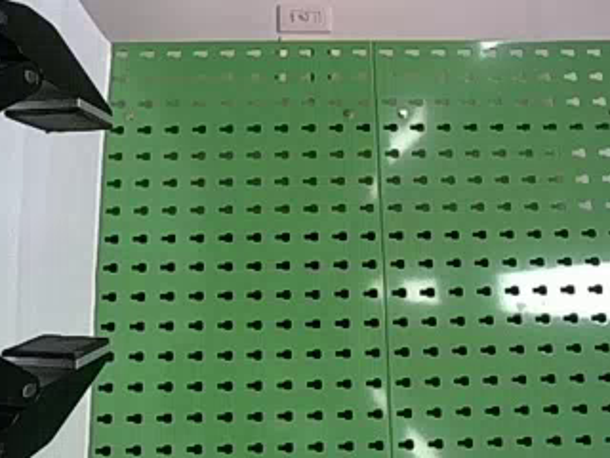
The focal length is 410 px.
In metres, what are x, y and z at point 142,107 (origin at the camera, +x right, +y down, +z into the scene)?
(-0.298, -0.221, 0.739)

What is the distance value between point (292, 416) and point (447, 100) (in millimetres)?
628

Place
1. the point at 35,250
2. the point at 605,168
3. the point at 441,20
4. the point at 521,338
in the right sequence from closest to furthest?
the point at 35,250 → the point at 521,338 → the point at 605,168 → the point at 441,20

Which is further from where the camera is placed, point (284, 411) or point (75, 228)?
point (284, 411)

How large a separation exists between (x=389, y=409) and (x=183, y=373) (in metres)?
0.349

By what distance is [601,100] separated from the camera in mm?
799

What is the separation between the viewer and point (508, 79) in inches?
31.02

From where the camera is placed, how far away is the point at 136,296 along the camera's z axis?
0.704 m

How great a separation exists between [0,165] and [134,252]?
261 millimetres

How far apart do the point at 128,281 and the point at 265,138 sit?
1.138 ft

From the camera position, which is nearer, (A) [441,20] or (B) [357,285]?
(B) [357,285]

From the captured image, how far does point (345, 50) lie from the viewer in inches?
30.79

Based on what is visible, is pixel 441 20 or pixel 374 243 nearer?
pixel 374 243

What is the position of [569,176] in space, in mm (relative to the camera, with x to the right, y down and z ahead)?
(480, -95, 764)

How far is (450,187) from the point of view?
0.748 metres

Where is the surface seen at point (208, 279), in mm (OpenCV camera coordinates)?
(-166, 87, 699)

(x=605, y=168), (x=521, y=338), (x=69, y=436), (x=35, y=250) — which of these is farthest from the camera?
(x=605, y=168)

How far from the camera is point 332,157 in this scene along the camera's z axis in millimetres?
745

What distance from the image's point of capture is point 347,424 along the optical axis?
0.680m

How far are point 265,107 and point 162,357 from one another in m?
0.479

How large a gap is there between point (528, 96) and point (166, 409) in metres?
0.855

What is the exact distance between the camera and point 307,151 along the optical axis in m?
0.745

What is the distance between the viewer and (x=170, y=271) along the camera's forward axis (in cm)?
70.2
